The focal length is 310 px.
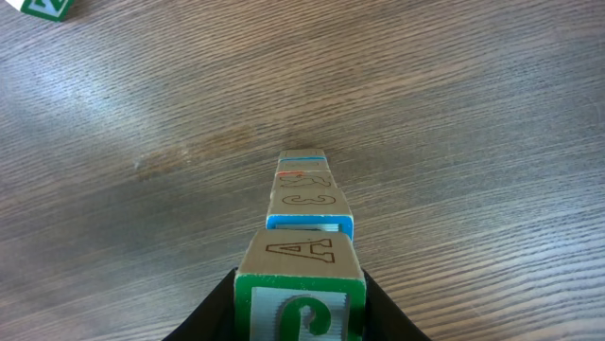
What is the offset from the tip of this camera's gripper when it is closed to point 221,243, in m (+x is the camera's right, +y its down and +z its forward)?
(-0.060, 0.023, 0.143)

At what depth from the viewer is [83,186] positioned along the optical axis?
0.227 metres

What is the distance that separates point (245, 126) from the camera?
21.6cm

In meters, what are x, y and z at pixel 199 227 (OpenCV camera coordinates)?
(-0.076, 0.044, 0.235)

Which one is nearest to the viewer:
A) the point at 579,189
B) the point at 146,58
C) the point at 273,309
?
the point at 273,309

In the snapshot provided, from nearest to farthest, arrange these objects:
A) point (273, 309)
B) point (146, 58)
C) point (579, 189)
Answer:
point (273, 309), point (146, 58), point (579, 189)

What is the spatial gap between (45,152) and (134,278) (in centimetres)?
11.6

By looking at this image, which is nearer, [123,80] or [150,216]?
[123,80]

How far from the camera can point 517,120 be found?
0.214 meters

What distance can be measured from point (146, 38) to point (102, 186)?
0.112 meters

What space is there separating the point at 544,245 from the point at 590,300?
2.63 inches

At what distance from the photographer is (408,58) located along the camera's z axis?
20.4cm

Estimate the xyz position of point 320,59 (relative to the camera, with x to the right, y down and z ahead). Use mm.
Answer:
(14, -74, 205)

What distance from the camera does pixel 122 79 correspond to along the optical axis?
0.685ft

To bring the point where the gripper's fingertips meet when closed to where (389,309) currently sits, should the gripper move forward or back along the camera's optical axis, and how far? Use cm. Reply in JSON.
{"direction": "back", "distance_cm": 2.8}

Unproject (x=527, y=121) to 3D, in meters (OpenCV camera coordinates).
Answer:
(0.161, -0.034, 0.214)

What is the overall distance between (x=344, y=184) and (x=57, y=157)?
0.212m

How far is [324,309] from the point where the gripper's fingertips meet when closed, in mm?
24

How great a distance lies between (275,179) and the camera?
0.144 metres

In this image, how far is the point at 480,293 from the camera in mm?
248

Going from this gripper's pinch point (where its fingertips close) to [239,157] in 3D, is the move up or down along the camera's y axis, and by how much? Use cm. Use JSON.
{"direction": "up", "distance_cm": 4.4}

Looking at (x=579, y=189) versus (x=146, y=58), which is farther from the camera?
(x=579, y=189)

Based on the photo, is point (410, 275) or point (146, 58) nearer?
point (146, 58)

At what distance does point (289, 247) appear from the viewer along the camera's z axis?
8.4cm

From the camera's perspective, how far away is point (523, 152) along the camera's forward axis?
0.720 ft

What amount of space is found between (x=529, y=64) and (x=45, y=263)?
0.390 meters

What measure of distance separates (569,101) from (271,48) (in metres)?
0.209
